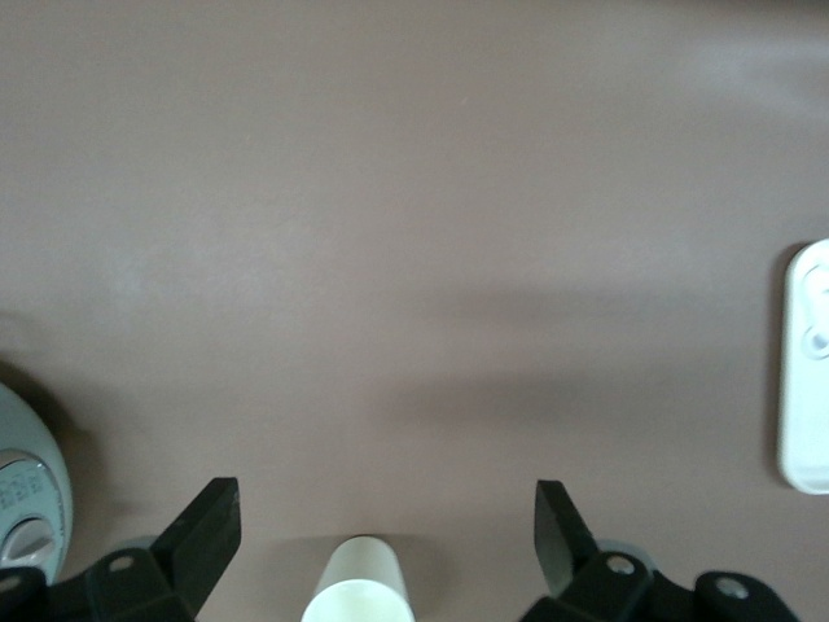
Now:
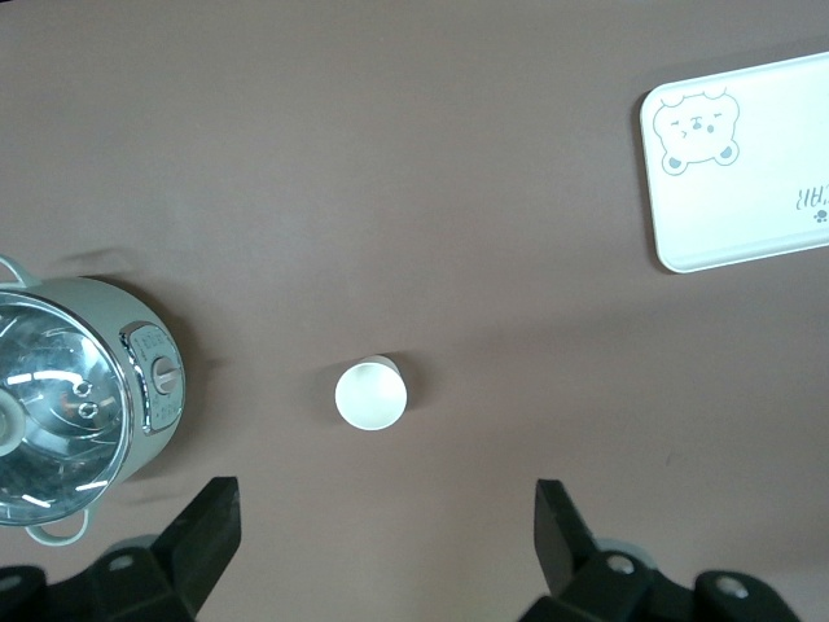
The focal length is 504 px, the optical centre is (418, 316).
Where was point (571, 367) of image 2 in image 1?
hidden
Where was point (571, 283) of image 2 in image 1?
[658, 477]
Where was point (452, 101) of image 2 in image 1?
[544, 203]
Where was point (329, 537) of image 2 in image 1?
out of view
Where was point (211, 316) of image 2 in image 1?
[135, 439]
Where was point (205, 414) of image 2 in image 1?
hidden
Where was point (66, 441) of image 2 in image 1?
out of view
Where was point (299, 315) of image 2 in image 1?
[268, 460]
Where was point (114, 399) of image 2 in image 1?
out of view
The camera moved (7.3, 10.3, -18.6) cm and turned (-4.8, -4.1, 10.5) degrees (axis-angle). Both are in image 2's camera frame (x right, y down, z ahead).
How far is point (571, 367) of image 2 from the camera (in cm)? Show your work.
Same point in image 1: hidden, so can't triangulate
Depth ≈ 63.0 cm
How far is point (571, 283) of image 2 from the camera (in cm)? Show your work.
Same point in image 1: (658, 477)
Lens distortion: small
Without the rotation = (658, 477) rotated by (4.8, 4.1, -10.5) degrees = (721, 387)
Parallax in x = 721 - 571 = 150 px
Pixels from centre = 721 - 418 = 303 px
Depth = (focal length × move right - pixels from centre × move ahead) / parallax = (504 × 7.3 - 303 × (-18.6)) / 150 = (3679.2 - (-5635.8)) / 150 = 9315 / 150 = 62.1 cm
